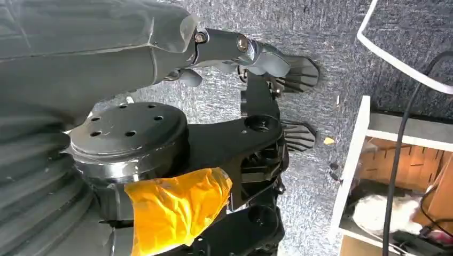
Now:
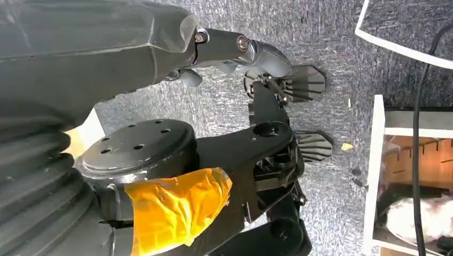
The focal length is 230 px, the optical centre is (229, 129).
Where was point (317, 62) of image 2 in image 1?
[313, 55]
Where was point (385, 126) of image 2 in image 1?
[368, 128]
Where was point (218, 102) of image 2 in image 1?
[209, 81]
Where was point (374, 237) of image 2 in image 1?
[340, 226]
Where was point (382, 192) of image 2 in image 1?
[354, 186]
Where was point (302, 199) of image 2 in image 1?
[281, 189]
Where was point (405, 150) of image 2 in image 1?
[381, 150]
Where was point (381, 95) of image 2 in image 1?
[368, 97]
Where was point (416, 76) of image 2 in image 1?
[404, 83]
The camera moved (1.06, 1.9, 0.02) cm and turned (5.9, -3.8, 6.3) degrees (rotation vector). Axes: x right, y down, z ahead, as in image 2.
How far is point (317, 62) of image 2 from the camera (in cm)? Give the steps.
Same point in image 1: (313, 55)
Lens distortion: small
Corrected for the turn = (313, 55) rotated by (-5.9, 3.8, -6.3) degrees = (321, 69)
Disparity in y = 69 - 62 = 7 px, too small to triangulate
Estimated depth ≈ 62.4 cm
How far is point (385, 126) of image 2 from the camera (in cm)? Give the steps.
Same point in image 1: (368, 128)
Lens distortion: small
Corrected for the turn = (368, 128) rotated by (-5.9, 3.8, -6.3) degrees = (390, 135)
Disparity in y = 135 - 126 = 9 px, too small to triangulate
Estimated depth ≈ 49.3 cm
